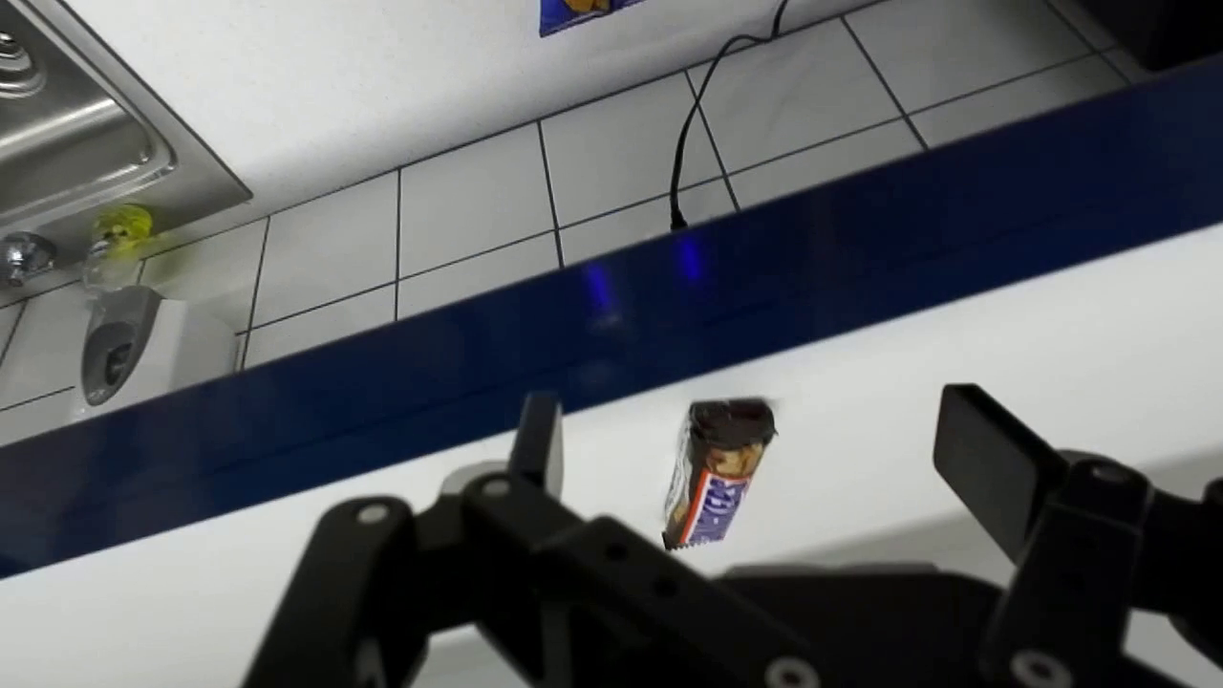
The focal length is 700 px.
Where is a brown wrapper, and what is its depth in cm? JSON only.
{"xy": [716, 472], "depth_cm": 28.0}
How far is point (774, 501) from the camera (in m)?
0.361
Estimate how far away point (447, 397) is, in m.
0.288
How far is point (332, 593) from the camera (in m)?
0.089
